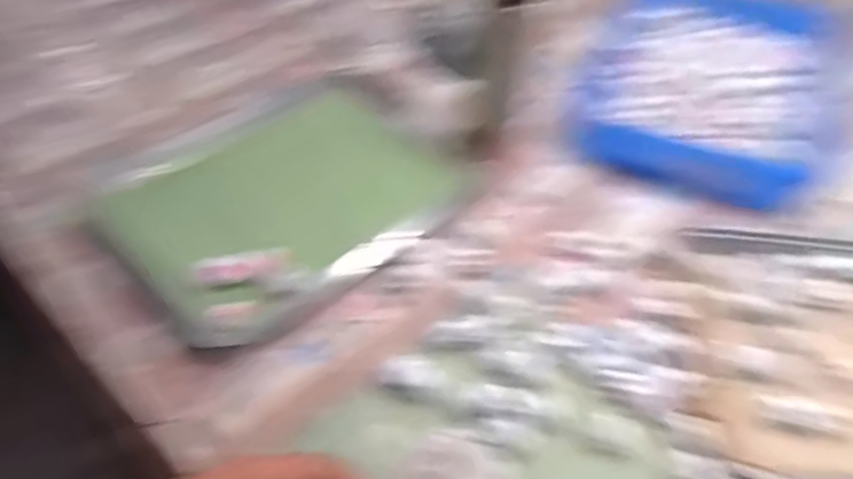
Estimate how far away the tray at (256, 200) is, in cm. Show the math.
Opposite edges: (181, 336), (463, 163)
Actual size ≈ 32.5 cm
Size in the image = sqrt((463 - 181)^2 + (336 - 163)^2) = 331 px
Focal length ≈ 680 px
Distance from the camera = focal length * actual size / size in the image = 680 * 32.5 / 331 = 66.8 cm
